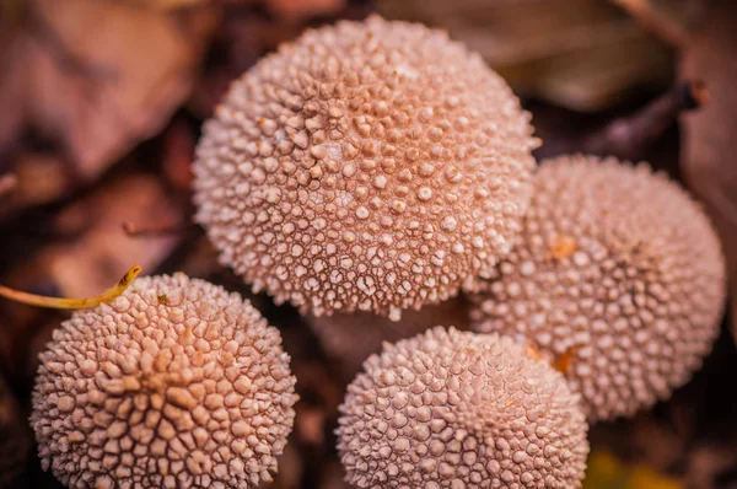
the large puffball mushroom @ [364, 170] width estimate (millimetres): 38
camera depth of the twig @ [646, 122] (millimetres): 124
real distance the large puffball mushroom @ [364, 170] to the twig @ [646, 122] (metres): 0.04
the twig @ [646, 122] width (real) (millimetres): 4
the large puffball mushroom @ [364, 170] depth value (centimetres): 10
